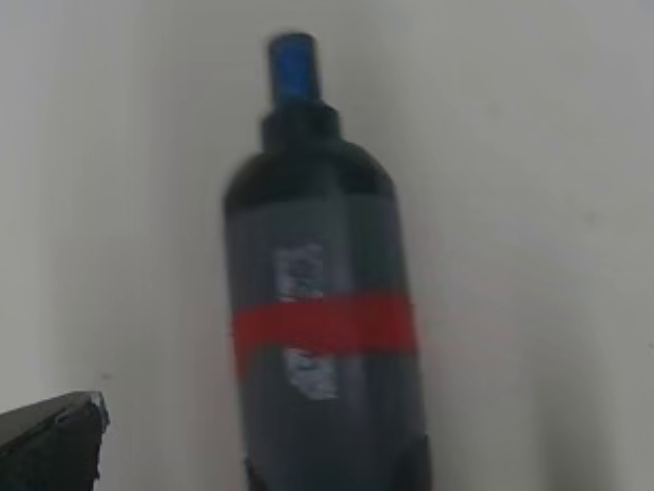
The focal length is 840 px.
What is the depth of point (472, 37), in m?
0.175
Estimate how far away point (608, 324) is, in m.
0.164
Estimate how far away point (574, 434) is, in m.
0.163
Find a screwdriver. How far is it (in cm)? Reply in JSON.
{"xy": [334, 466], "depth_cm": 14.2}
